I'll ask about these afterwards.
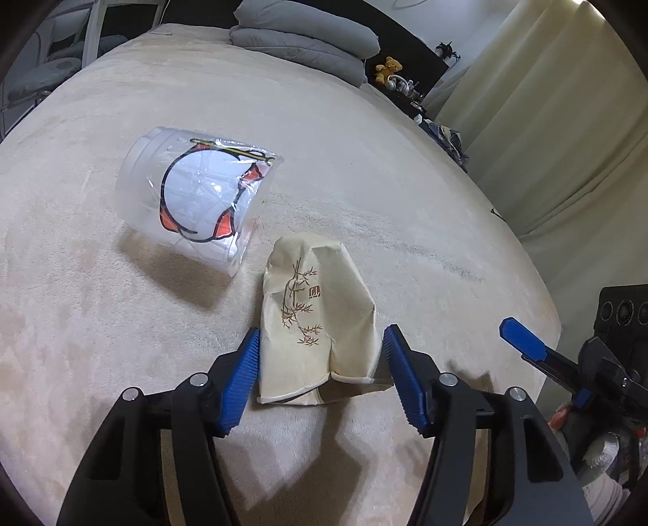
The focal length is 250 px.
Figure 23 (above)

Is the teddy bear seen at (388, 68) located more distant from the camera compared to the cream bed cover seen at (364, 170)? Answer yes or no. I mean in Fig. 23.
Yes.
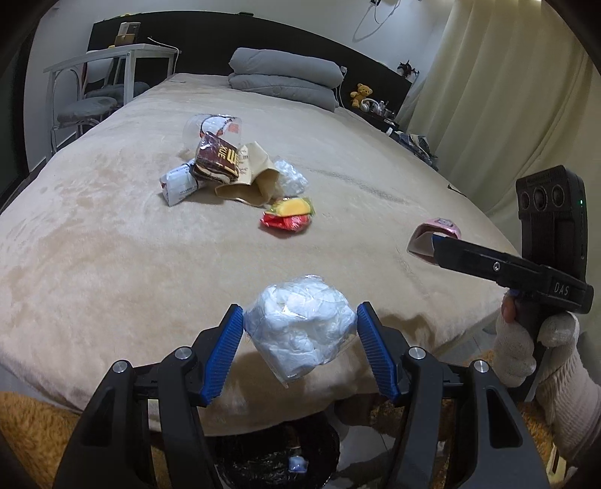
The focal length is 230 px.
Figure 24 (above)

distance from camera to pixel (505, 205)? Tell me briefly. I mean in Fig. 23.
I'd say 46.8 inches.
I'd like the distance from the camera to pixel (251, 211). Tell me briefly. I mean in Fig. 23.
The depth is 3.9 inches.
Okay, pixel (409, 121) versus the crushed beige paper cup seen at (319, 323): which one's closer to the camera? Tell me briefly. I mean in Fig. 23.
The crushed beige paper cup seen at (319, 323) is closest.
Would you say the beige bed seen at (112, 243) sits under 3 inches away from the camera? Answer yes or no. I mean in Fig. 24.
No.
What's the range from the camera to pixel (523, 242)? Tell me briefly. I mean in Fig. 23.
Its depth is about 40.3 inches.
